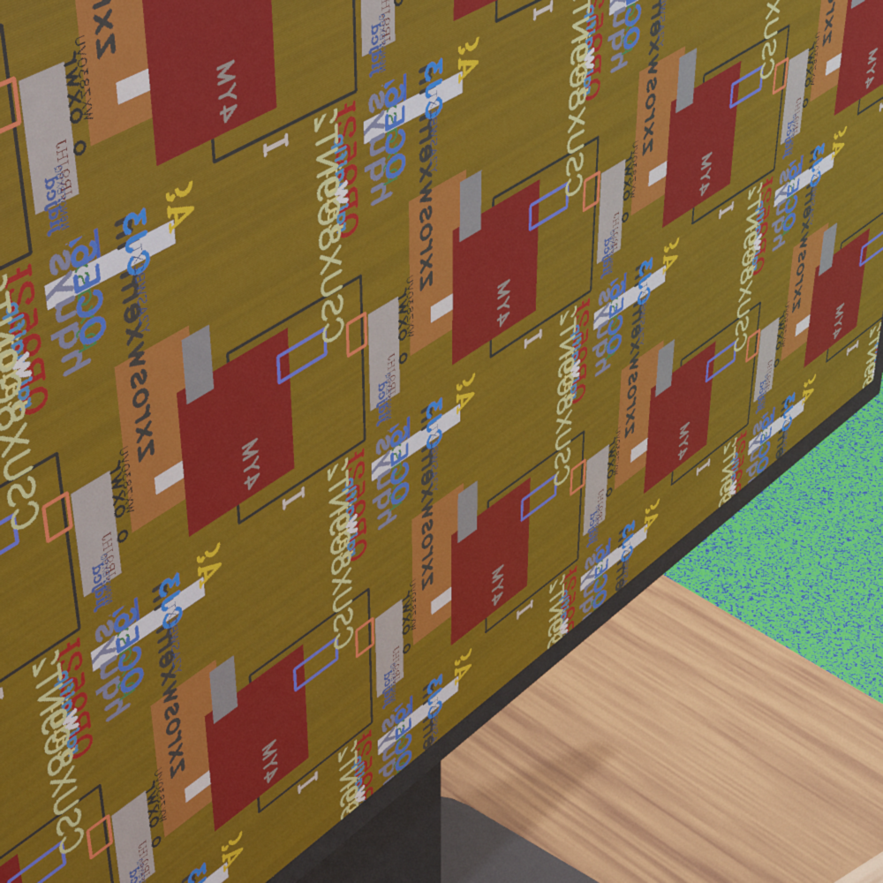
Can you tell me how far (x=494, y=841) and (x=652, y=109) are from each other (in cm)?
32.7

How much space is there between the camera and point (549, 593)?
0.681 m

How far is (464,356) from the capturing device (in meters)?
0.586

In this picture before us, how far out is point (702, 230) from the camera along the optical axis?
2.197 ft

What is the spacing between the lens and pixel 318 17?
482 millimetres

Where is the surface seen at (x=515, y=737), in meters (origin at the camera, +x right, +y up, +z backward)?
(0.031, -0.126, -0.878)

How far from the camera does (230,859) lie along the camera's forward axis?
23.16 inches

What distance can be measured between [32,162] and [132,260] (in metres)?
0.042

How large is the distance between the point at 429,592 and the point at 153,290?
0.178 m

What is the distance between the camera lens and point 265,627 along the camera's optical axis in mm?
559

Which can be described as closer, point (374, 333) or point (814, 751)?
point (374, 333)

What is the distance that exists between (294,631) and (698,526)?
228 millimetres

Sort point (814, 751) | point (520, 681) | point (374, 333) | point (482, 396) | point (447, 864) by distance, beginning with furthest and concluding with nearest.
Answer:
point (814, 751), point (447, 864), point (520, 681), point (482, 396), point (374, 333)

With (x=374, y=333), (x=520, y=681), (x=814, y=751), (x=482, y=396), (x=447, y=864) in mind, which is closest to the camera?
(x=374, y=333)

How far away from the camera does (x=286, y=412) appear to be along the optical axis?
530 mm

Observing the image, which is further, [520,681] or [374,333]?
[520,681]

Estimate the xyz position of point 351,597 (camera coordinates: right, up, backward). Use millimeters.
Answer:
(-25, -44, -587)

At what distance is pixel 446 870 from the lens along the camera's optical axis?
80.2cm

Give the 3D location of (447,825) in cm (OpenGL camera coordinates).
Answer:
(0.2, -15.3, -82.2)

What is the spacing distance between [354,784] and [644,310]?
175 mm

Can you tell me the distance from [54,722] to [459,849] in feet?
1.107

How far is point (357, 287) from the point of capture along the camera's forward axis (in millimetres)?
534

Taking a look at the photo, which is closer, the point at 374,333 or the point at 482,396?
the point at 374,333
